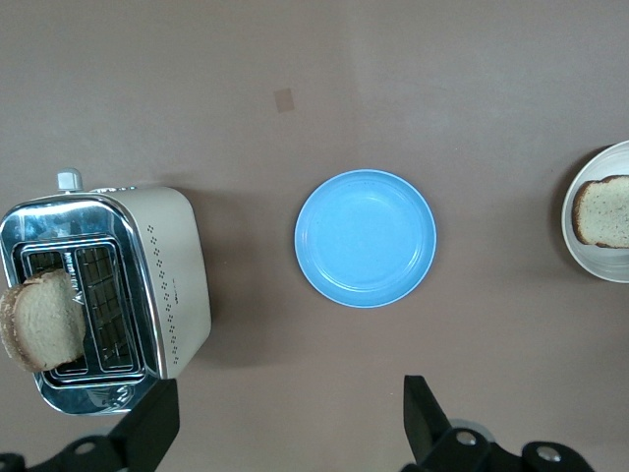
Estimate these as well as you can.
Should a stitched panorama frame go on the right or left edge to reveal more space on the bread at (42, 324)'s side of the gripper? Answer: left
With y growing downward, would a filter keeping objects whose y is smaller than the y of the toaster at (125, 243) keep the bread at (42, 324)? Answer: no
